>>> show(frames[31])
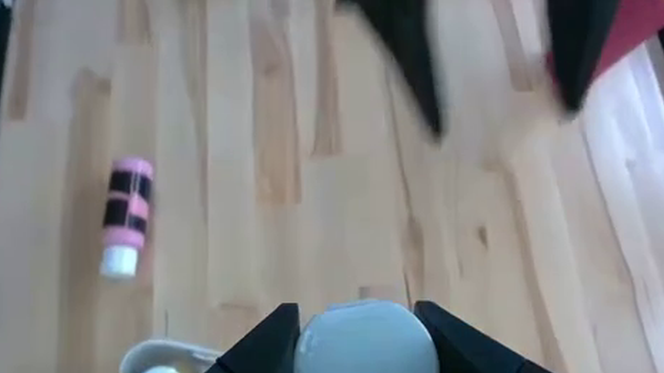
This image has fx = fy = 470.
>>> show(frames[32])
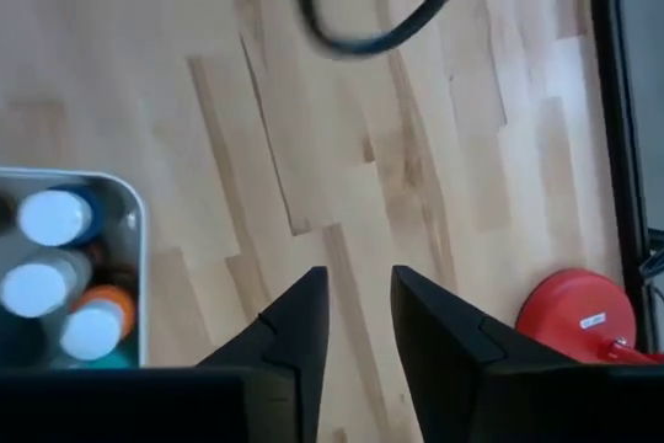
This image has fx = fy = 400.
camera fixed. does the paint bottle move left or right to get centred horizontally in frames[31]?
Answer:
right
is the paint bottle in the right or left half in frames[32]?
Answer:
left
